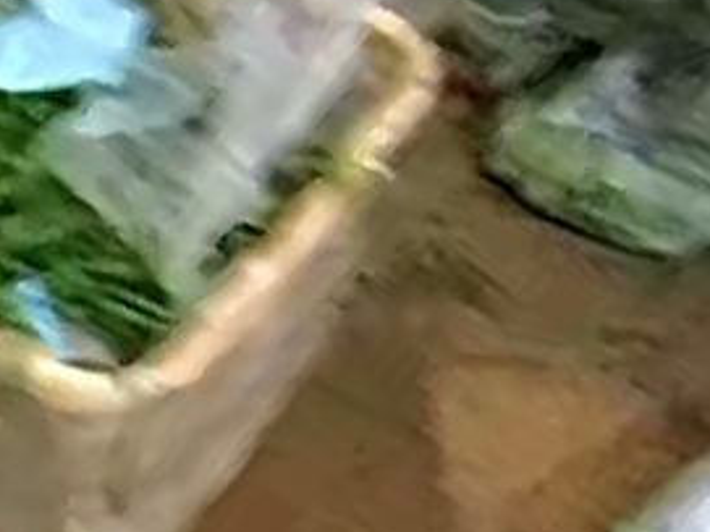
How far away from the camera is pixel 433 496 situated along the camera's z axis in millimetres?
1744

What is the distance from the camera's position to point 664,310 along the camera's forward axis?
6.391ft

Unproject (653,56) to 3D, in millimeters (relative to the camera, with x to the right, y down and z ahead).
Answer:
(301, -214, 1942)

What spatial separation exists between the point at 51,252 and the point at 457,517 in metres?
0.523

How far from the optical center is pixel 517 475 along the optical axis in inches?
68.22

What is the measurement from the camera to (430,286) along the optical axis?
1901 mm

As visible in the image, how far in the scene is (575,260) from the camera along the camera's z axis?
1.961m

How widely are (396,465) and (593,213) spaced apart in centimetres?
37.8

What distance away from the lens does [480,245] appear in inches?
76.37

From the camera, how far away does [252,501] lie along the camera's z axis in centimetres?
170.6

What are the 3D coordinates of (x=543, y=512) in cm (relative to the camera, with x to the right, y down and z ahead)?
(16.6, 21.8, 170.0)

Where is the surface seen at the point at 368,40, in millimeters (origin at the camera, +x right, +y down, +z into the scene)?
(10, -183, 1529)

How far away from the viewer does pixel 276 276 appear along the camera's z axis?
1382mm

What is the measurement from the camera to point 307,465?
1.756 meters
